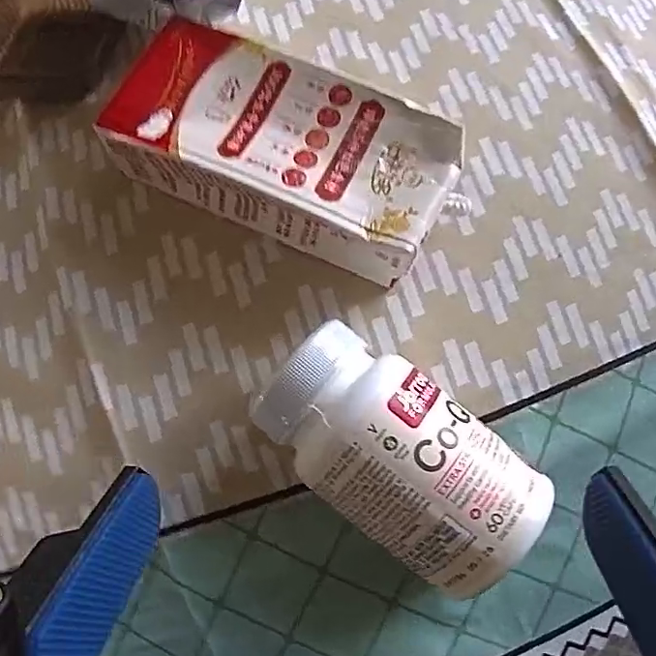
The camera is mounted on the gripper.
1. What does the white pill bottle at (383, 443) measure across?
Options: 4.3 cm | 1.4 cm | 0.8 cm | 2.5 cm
4.3 cm
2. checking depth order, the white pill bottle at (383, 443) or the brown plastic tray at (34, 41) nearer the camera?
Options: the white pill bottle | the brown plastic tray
the white pill bottle
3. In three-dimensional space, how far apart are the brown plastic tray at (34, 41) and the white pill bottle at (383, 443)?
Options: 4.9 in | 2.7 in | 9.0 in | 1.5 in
9.0 in
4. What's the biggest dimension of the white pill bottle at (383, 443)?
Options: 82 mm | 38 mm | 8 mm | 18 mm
82 mm
